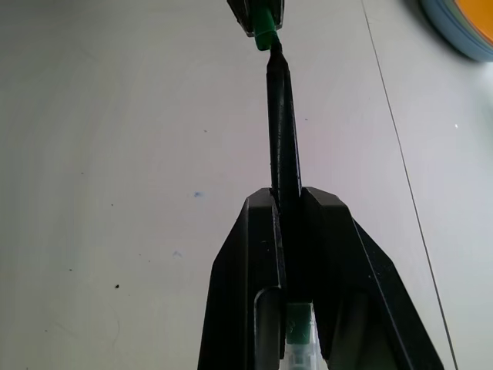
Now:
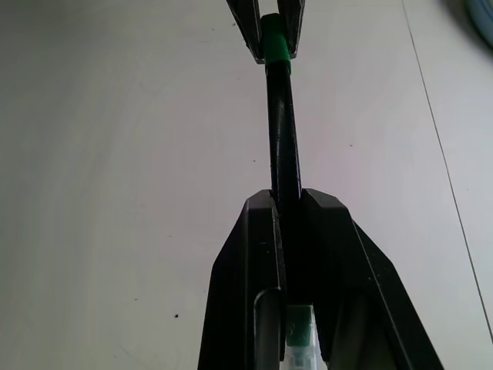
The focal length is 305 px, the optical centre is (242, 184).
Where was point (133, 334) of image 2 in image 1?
[77, 311]
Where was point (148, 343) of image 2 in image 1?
[94, 320]
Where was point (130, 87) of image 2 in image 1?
[78, 59]
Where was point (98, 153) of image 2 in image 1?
[40, 124]
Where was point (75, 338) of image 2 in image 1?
[10, 318]
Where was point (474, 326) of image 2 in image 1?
[422, 296]
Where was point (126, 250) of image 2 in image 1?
[71, 226]
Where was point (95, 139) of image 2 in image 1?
[37, 111]
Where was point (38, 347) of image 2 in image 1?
out of view
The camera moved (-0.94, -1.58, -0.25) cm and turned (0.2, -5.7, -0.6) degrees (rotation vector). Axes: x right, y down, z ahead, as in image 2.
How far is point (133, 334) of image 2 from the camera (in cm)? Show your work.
In image 1: (77, 311)
Lens distortion: small
With the camera's turn undone = (77, 311) rotated by (-0.2, 5.7, 0.6) degrees = (113, 305)
Parallax in y = 305 - 334 = -29 px
Pixels from centre = 305 - 184 = 121 px
Depth = (focal length * move down - pixels from centre * move ahead) / parallax = (305 * (-1.58) - 121 * (-0.25)) / (-29) = (-481.9 - (-30.25)) / (-29) = -451.65 / (-29) = 15.6 cm
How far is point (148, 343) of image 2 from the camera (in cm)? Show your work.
In image 1: (94, 320)
Lens distortion: small
With the camera's turn undone = (94, 320) rotated by (-0.2, 5.7, 0.6) degrees = (128, 314)
Parallax in y = 314 - 343 = -29 px
Pixels from centre = 314 - 184 = 130 px
Depth = (focal length * move down - pixels from centre * move ahead) / parallax = (305 * (-1.58) - 130 * (-0.25)) / (-29) = (-481.9 - (-32.5)) / (-29) = -449.4 / (-29) = 15.5 cm
